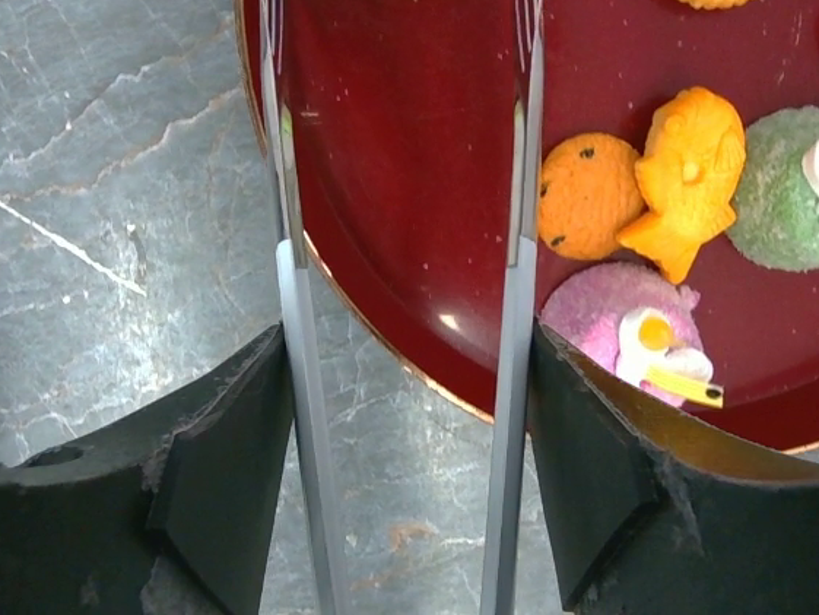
To push the pink cake at pixel [625, 330] off the nearer of the photo's left and right edges, which side of it do I poke, left or right? left
A crop window starts centred on the image; to bring it closer to the pink cake at pixel [625, 330], should it slide right or left? right
